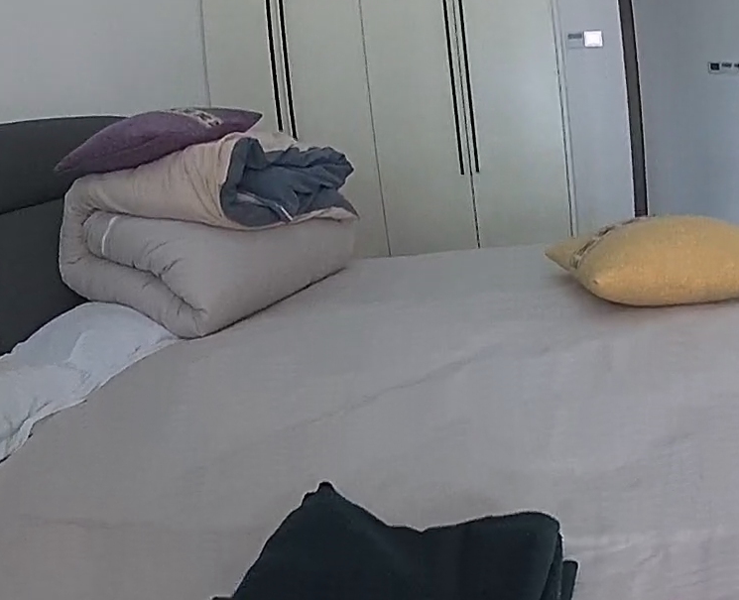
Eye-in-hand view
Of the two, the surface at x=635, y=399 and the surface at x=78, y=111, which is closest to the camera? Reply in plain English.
The surface at x=635, y=399, it seems.
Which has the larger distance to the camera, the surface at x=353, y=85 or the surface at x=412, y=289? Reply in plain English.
The surface at x=353, y=85 is further away.
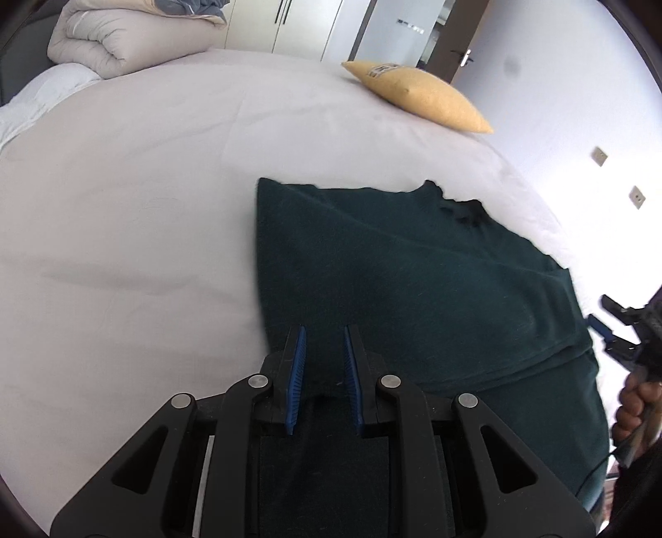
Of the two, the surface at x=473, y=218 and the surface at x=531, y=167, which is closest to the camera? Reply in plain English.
The surface at x=473, y=218, it seems.
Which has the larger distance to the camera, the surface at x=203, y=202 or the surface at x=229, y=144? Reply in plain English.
The surface at x=229, y=144 is further away.
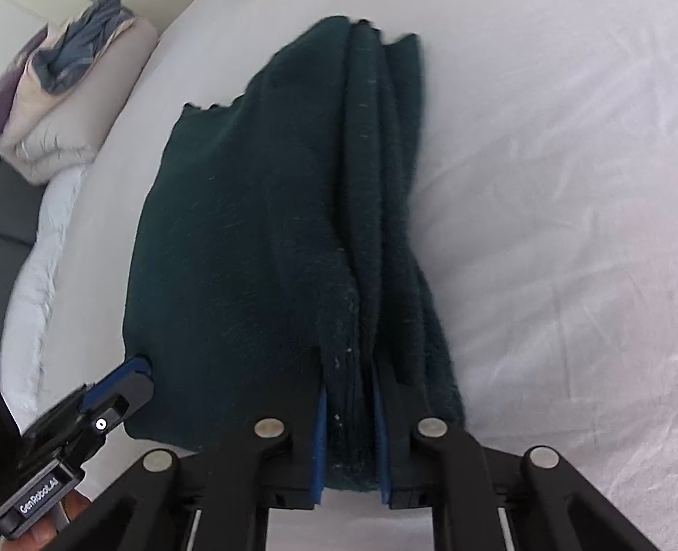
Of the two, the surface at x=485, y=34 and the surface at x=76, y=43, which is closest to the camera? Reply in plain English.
The surface at x=485, y=34, it seems.
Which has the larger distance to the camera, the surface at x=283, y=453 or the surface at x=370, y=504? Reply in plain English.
The surface at x=370, y=504 is further away.
